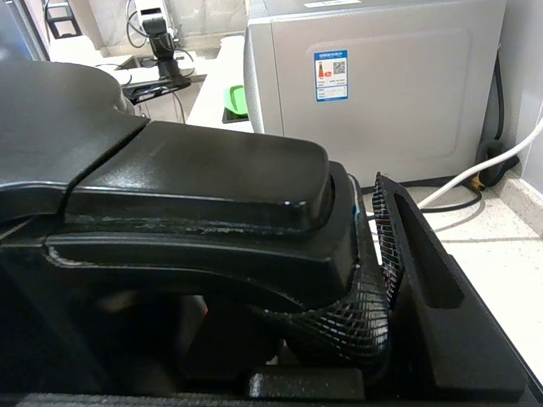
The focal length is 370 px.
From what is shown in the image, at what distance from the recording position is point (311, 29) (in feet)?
1.471

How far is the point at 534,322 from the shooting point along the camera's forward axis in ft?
1.201

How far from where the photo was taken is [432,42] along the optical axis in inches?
18.11

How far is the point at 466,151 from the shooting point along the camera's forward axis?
1.805 feet

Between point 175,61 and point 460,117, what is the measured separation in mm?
1196

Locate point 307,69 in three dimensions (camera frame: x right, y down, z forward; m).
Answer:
(0.048, -0.174, 0.476)

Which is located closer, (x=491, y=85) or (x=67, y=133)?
(x=67, y=133)

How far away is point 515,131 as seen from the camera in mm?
504

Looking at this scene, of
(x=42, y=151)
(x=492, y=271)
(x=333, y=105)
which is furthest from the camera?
(x=333, y=105)

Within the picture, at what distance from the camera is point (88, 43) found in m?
1.402

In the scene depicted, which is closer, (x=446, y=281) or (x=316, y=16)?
(x=446, y=281)

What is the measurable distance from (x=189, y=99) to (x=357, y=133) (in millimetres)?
1153

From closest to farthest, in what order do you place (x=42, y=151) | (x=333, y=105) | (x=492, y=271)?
(x=42, y=151)
(x=492, y=271)
(x=333, y=105)

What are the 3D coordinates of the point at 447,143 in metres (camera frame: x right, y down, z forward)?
(0.272, -0.093, 0.542)

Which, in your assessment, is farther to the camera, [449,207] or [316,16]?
[449,207]

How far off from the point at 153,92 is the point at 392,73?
114.4cm

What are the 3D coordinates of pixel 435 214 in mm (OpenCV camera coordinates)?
(247, 17, 530)

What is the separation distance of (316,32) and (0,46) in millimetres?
1564

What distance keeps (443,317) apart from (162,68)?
1.534 m

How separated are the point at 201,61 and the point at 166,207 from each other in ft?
5.591

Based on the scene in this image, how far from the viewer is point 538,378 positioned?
31.8 cm

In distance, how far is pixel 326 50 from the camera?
462 millimetres

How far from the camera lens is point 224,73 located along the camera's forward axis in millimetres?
1404
